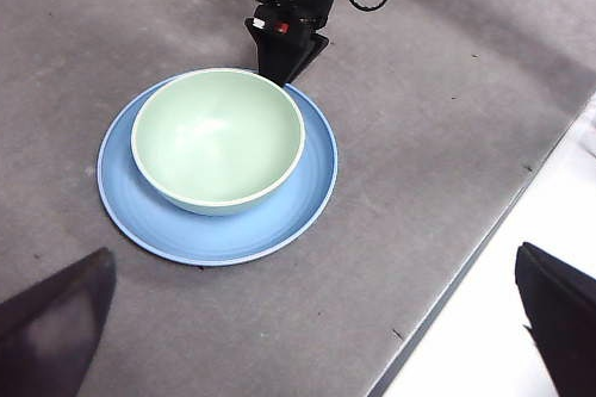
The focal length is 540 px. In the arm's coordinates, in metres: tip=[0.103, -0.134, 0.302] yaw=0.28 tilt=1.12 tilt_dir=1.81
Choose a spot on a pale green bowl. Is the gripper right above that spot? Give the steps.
Pale green bowl: pixel (219, 141)
Spot straight below the gripper: below the image
Offset right in the image ≈ -0.073 m
Offset up in the image ≈ 0.275 m
Image right, in the arm's axes = (cos(yaw), sin(yaw)) = (cos(0.28), sin(0.28)) = (0.961, 0.276)
Image up, in the arm's axes = (-sin(yaw), cos(yaw)) = (-0.276, 0.961)
Move = offset right · image right + offset up · image up = -0.073 · (0.961, 0.276) + 0.275 · (-0.276, 0.961) = (-0.146, 0.244) m
Goal = tip + move = (0.103, -0.134) + (-0.146, 0.244) = (-0.043, 0.110) m
Length of the move = √((-0.146)² + 0.244²) = 0.284 m
Lined up (within 0.02 m)? 0.284 ≥ 0.02, so no
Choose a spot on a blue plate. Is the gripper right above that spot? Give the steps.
Blue plate: pixel (312, 184)
Spot straight below the gripper: below the image
Offset right in the image ≈ 0.013 m
Offset up in the image ≈ 0.230 m
Image right, in the arm's axes = (cos(yaw), sin(yaw)) = (cos(0.28), sin(0.28)) = (0.961, 0.276)
Image up, in the arm's axes = (-sin(yaw), cos(yaw)) = (-0.276, 0.961)
Move = offset right · image right + offset up · image up = 0.013 · (0.961, 0.276) + 0.230 · (-0.276, 0.961) = (-0.051, 0.225) m
Goal = tip + move = (0.103, -0.134) + (-0.051, 0.225) = (0.052, 0.091) m
Length of the move = √((-0.051)² + 0.225²) = 0.231 m
Lined up (within 0.02 m)? 0.231 ≥ 0.02, so no
